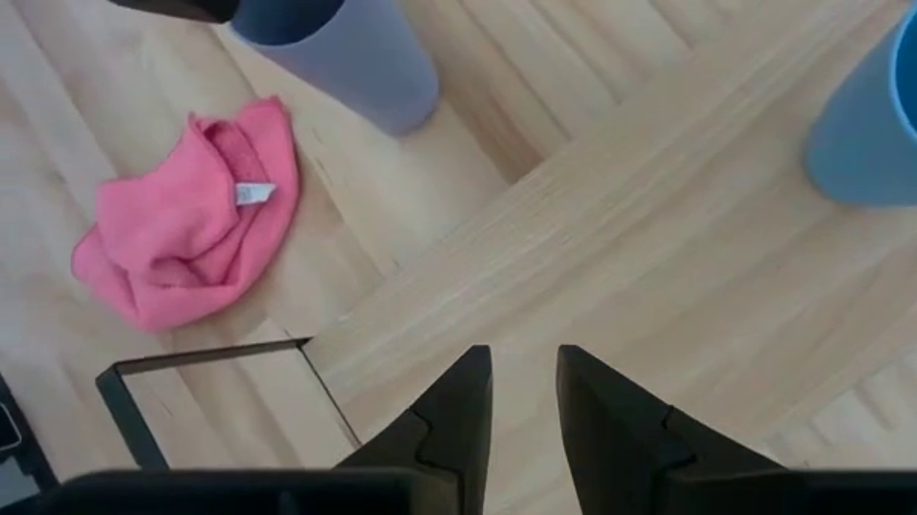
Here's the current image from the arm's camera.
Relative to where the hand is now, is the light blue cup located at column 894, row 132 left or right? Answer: right
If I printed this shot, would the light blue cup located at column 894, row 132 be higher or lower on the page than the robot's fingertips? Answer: higher
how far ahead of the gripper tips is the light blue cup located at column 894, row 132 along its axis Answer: approximately 84 mm
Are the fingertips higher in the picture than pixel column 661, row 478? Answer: yes
